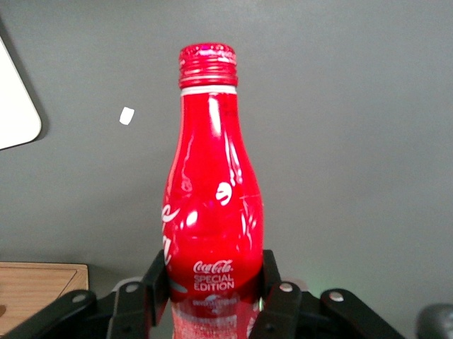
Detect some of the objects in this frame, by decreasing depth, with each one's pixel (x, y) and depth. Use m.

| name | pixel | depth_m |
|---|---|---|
| small white sticker | [127, 114] | 0.473 |
| wooden box | [26, 288] | 0.469 |
| white board | [20, 121] | 0.457 |

